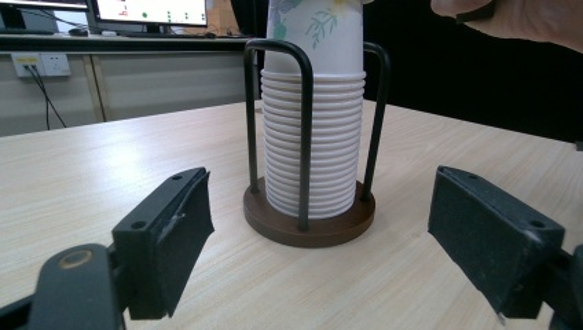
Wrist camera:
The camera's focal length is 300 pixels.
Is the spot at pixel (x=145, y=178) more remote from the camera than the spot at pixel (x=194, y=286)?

yes

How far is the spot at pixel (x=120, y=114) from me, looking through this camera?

56.5 inches

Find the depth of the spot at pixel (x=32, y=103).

46.9 inches

